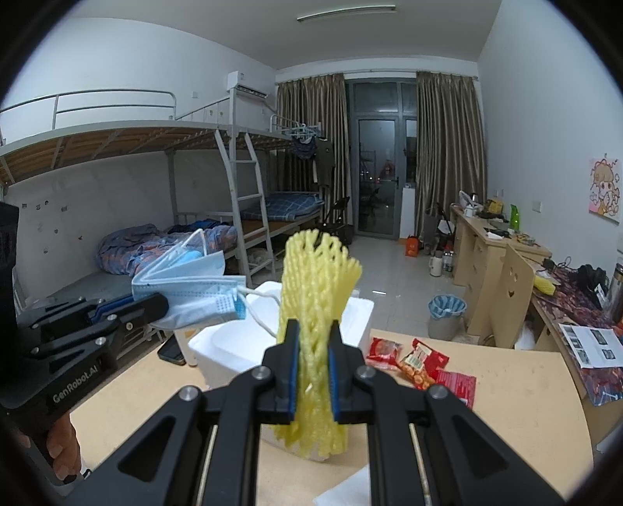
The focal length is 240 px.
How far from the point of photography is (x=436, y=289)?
2.17 meters

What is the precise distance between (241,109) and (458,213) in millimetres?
3208

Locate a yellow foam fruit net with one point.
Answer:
(315, 280)

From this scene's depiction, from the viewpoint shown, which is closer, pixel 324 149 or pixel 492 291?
pixel 492 291

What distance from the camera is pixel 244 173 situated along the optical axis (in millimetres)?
3221

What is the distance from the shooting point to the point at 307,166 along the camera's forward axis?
11.940 ft

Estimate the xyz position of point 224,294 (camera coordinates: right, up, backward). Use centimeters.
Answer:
(-6.2, -2.1, -16.0)

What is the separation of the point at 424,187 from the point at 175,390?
137.55 inches

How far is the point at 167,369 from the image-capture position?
37.6 centimetres

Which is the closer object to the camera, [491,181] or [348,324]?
[348,324]

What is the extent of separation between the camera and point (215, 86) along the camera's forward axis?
7.571ft

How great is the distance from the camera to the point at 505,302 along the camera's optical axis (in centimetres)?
76.4

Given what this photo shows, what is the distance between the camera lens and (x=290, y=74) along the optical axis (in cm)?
316.4

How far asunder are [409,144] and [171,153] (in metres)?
3.22

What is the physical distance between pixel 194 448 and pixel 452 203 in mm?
3625

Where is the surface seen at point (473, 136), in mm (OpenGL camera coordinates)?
(2277, 1813, -2425)

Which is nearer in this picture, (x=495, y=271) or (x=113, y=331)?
(x=113, y=331)

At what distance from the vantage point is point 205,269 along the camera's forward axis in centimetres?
18.5
